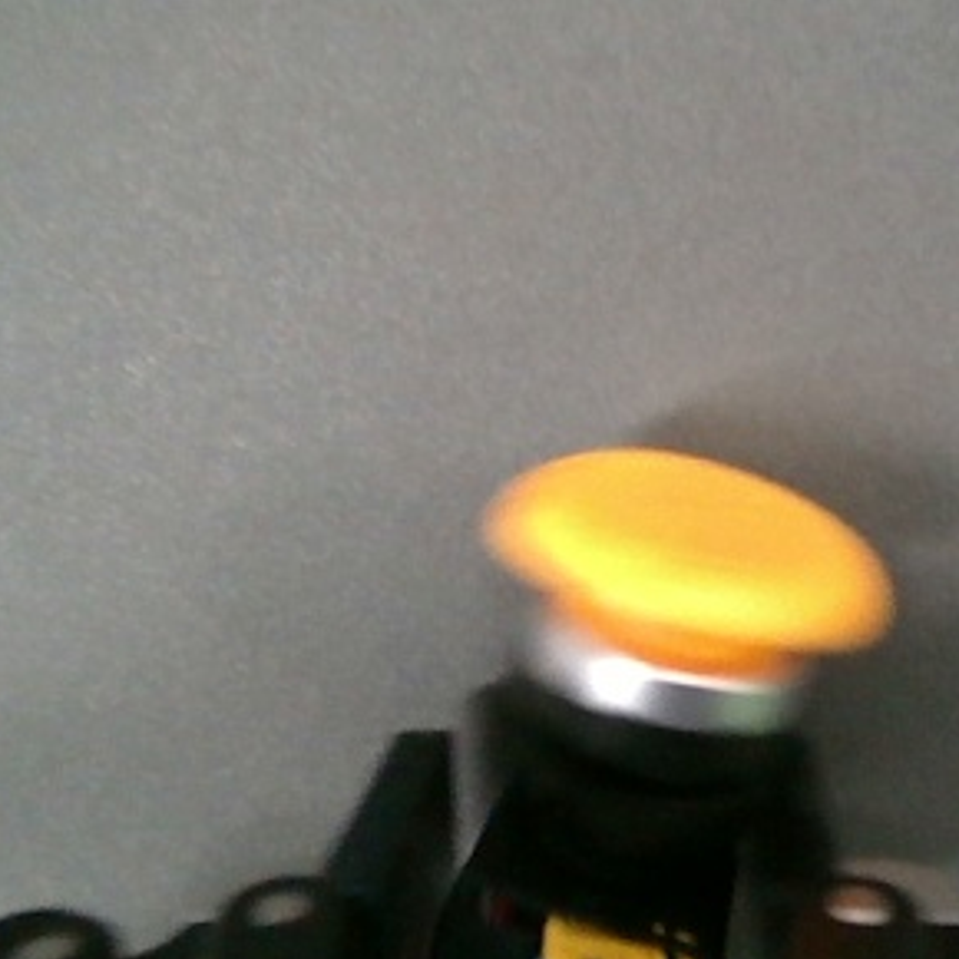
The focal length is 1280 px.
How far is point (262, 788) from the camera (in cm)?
17.1
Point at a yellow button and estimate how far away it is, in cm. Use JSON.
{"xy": [692, 563], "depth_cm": 12.7}
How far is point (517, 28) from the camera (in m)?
0.148
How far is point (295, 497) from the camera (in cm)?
16.3
